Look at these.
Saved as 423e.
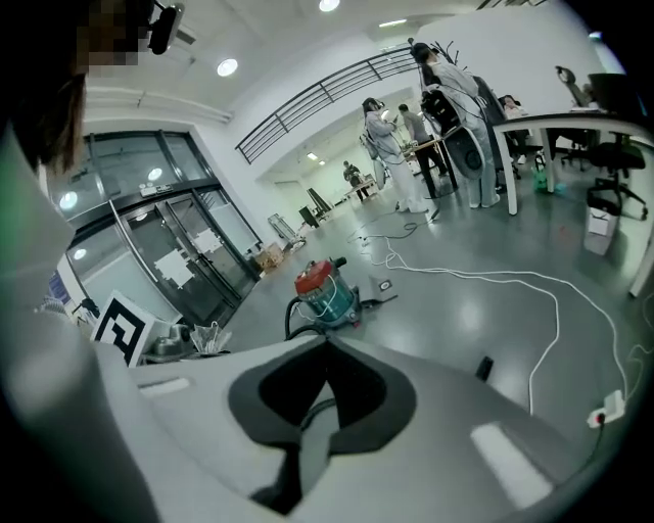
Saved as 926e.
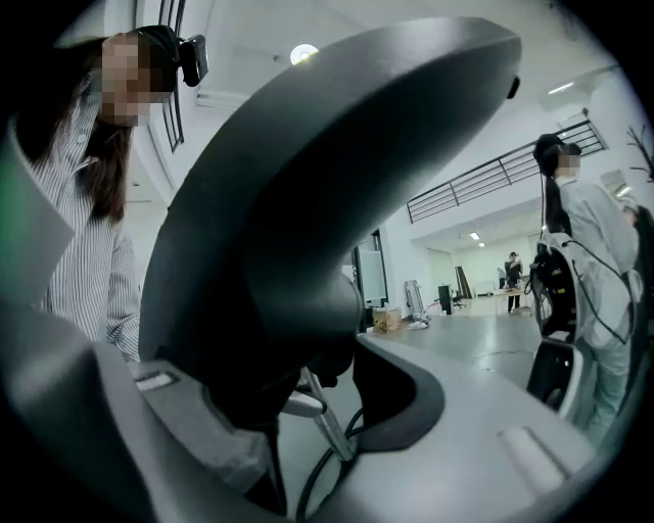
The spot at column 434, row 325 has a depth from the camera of 3.08 meters.
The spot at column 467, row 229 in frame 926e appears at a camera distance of 3.54 meters.
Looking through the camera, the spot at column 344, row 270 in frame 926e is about 3.32 meters away.
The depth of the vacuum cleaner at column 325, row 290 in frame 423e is 0.89 meters.
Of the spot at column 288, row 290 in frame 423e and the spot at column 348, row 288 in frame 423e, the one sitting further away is the spot at column 288, row 290 in frame 423e.
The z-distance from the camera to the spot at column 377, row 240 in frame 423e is 1.81 meters.
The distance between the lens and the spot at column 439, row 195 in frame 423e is 1.84 meters.
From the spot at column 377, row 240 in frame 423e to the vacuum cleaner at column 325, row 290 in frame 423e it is 1.18 meters.
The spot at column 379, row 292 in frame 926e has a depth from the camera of 3.88 meters.
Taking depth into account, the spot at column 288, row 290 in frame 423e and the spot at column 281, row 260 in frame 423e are 1.79 meters apart.
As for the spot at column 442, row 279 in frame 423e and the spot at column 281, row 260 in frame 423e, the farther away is the spot at column 281, row 260 in frame 423e.
